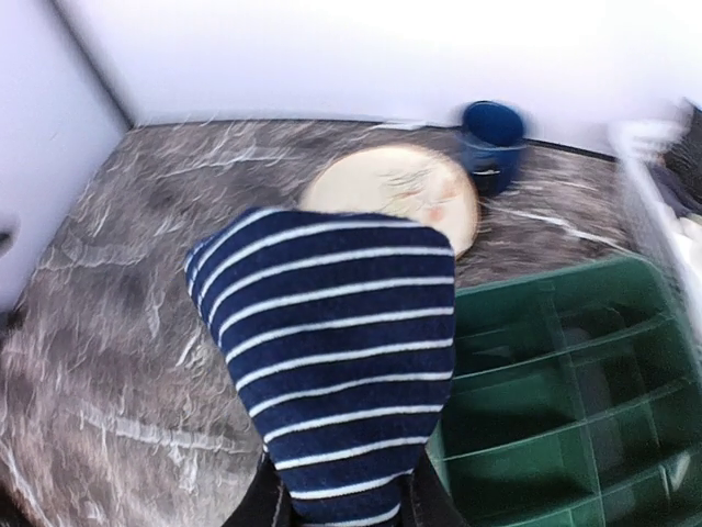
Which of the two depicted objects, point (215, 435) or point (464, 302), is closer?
point (464, 302)

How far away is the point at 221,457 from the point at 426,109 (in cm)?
51.6

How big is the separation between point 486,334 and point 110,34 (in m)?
0.78

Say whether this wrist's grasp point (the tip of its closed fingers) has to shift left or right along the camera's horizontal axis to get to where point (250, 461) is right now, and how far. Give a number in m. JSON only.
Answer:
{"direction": "left", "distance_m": 0.087}

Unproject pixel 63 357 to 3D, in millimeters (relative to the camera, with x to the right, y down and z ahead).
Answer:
(-390, 131, 417)

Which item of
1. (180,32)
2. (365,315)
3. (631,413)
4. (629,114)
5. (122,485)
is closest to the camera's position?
(365,315)

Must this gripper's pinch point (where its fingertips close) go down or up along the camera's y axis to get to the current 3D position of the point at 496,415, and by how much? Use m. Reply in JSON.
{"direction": "down", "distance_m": 0.083}

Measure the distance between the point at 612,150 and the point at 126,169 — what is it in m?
0.82

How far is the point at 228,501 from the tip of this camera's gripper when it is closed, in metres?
0.29

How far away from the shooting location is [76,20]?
1.632ft

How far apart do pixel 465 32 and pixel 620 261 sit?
12.61 inches

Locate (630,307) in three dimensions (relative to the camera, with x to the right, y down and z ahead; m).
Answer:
(0.275, 0.042, 0.283)

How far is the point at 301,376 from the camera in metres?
0.07

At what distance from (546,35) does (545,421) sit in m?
0.42

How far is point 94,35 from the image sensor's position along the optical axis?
0.53 metres

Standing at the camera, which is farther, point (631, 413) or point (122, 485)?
point (122, 485)

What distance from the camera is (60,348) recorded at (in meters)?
0.42

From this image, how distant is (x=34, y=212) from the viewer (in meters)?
0.56

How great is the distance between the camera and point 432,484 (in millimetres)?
70

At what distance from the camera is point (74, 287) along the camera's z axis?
481 mm

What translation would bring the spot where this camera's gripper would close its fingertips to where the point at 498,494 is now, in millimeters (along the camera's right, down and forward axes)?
(134, 145, 166)

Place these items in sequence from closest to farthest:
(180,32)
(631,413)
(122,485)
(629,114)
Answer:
(631,413) → (122,485) → (629,114) → (180,32)

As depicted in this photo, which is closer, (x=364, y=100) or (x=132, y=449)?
(x=132, y=449)

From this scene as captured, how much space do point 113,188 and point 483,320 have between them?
632 millimetres

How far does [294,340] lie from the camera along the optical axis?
0.07 m

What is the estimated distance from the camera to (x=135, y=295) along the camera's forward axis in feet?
1.47

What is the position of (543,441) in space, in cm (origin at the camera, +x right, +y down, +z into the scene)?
(17.7, 15.6, 27.1)
